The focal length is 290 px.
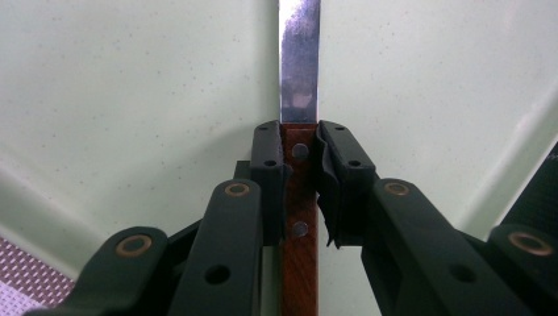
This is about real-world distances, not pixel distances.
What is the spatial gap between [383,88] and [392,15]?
0.03 m

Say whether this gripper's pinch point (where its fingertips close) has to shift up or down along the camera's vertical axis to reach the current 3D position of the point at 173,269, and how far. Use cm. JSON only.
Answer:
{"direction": "down", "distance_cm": 1.8}

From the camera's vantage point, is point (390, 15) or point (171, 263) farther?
point (390, 15)

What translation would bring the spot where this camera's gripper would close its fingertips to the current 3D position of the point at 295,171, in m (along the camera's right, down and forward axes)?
(-0.005, -0.002, -0.016)

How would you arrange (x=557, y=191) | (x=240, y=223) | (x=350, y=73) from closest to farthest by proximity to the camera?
(x=240, y=223)
(x=350, y=73)
(x=557, y=191)

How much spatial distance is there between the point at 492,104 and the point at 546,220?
85 millimetres

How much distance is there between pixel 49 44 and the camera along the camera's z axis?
8.0cm

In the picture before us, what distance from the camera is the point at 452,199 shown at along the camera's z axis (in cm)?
14.3

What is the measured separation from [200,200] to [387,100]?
0.09 meters

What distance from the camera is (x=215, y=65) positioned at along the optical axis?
97mm

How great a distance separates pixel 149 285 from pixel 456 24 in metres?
0.16

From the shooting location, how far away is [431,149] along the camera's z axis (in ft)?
0.44

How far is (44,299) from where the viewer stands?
0.295 feet

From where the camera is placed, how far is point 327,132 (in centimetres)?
9.4

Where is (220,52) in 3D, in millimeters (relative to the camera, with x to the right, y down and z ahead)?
(-20, -36, 97)

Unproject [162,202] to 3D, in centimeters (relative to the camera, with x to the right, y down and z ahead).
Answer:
(-3.8, 1.5, 9.4)

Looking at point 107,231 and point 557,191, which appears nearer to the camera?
point 107,231

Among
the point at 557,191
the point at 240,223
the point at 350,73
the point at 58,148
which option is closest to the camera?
the point at 240,223

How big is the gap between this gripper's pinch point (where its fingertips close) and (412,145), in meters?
0.06

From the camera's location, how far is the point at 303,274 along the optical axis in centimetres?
9.7

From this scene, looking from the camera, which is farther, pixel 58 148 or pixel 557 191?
pixel 557 191

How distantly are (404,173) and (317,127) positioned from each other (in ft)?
0.18

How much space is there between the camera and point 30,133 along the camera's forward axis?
81 millimetres

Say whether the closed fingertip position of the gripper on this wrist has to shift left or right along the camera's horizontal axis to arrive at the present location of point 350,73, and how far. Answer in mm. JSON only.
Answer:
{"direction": "right", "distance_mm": 19}

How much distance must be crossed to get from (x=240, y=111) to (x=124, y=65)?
39mm

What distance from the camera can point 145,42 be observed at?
0.292 feet

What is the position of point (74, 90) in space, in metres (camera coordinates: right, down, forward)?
(-0.060, -0.020, 0.083)
